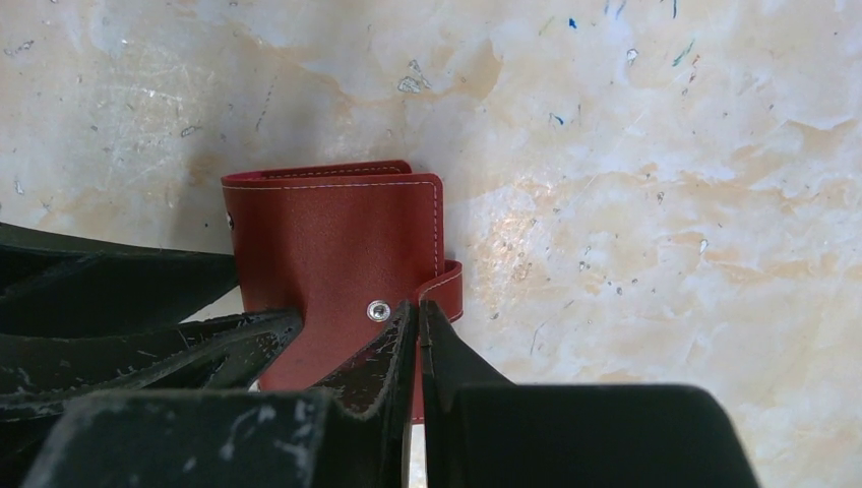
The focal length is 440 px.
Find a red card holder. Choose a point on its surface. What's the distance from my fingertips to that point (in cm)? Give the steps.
Where the fingertips would meet: at (419, 307), depth ≈ 14.9 cm
Red card holder: at (336, 226), depth ≈ 15.5 cm
Forward = object depth - fingertip depth = 15.5 - 14.9 = 0.6 cm
Right of the fingertips ≈ -2.9 cm
Down from the fingertips ≈ -2.8 cm
Total distance = √(forward² + right² + down²) = √(0.6² + (-2.9)² + (-2.8)²) = 4.1 cm
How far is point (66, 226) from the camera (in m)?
0.175
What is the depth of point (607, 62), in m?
0.164
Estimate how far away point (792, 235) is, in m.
0.186
